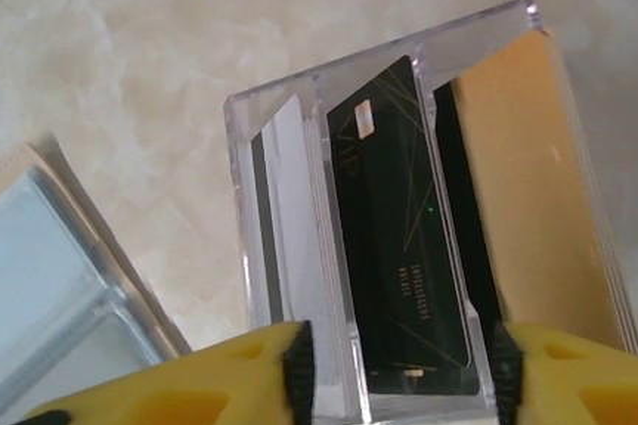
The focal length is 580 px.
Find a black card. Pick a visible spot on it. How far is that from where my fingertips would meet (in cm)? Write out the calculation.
Where the fingertips would meet: pixel (405, 351), depth ≈ 9.3 cm
Black card: pixel (417, 353), depth ≈ 15.7 cm
Forward = object depth - fingertip depth = 15.7 - 9.3 = 6.4 cm
Right of the fingertips ≈ 0.3 cm
Down from the fingertips ≈ 2.5 cm
Distance = √(forward² + right² + down²) = √(6.4² + 0.3² + 2.5²) = 6.9 cm
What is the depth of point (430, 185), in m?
0.158
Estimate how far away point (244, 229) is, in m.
0.221
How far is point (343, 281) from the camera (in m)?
0.163
